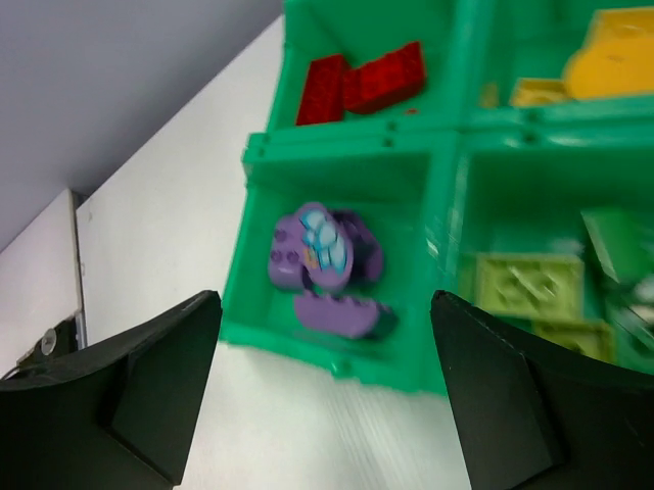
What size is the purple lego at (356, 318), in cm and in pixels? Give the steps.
Real span ≈ 6.2 cm
Endpoints: (295, 308), (393, 324)
Apparent span = √((393 − 295)² + (324 − 308)²) = 99 px
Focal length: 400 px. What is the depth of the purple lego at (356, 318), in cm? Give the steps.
Distance from the camera = focal length × real span ÷ apparent span = 400 × 6.2 ÷ 99 = 25.1 cm
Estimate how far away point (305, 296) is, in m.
0.261
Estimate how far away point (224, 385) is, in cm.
32.5
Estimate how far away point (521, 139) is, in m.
0.174
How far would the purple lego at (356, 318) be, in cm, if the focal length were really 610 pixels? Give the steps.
Distance from the camera = focal length × real span ÷ apparent span = 610 × 6.2 ÷ 99 = 38.2 cm
